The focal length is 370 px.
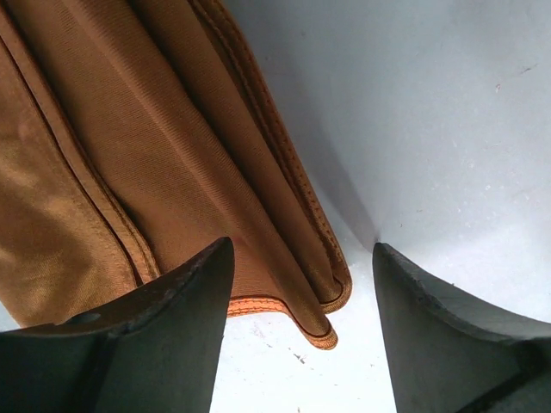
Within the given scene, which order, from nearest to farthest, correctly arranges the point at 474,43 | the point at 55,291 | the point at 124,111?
the point at 474,43 < the point at 124,111 < the point at 55,291

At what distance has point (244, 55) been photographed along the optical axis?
0.126 meters

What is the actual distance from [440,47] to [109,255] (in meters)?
0.155

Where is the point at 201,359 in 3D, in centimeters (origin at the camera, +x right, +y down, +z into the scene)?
(-2.1, 4.5, 11.0)

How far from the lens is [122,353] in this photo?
6.3 centimetres

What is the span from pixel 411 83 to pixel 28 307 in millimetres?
198

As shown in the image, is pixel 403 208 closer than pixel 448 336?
No

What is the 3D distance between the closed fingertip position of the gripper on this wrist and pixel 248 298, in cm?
3.9

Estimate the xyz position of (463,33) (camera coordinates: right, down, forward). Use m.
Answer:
(0.060, -0.056, 0.114)

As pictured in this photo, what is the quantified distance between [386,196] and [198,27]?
0.089 m

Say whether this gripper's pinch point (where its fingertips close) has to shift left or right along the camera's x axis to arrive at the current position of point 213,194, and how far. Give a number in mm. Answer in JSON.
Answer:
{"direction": "left", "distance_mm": 32}

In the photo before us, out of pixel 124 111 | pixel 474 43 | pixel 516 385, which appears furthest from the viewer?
pixel 124 111

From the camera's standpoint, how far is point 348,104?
0.130 m

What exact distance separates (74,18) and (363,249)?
5.36 inches

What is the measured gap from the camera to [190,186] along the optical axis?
0.486ft

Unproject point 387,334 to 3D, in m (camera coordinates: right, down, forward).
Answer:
(0.037, 0.042, 0.119)

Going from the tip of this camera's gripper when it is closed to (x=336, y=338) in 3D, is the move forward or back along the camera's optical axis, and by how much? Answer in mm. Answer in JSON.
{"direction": "forward", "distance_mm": 23}

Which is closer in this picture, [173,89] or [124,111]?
[173,89]

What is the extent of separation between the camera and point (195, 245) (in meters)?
0.161

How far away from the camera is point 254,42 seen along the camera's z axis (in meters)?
0.128

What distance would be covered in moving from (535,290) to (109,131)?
0.184 metres

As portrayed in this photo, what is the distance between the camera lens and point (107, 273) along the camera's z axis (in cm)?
17.3

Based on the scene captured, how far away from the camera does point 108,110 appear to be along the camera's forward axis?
144 millimetres

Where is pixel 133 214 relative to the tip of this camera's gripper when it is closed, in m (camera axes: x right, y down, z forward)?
(-0.069, -0.015, 0.011)

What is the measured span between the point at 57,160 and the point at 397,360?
0.482 ft

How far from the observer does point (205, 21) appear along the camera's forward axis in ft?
0.404

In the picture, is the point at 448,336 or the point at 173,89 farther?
the point at 173,89
